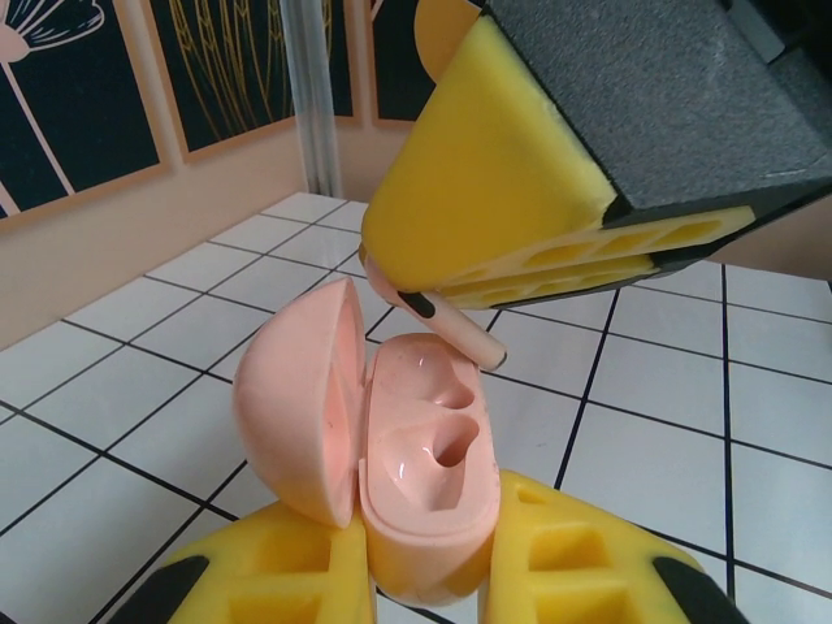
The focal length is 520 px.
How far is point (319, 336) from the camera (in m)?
0.073
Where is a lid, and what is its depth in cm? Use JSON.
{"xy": [299, 384], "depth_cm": 6.7}
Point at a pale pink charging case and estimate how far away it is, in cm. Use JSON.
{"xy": [403, 432], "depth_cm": 8.1}
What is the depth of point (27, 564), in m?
0.297
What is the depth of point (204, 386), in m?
0.426
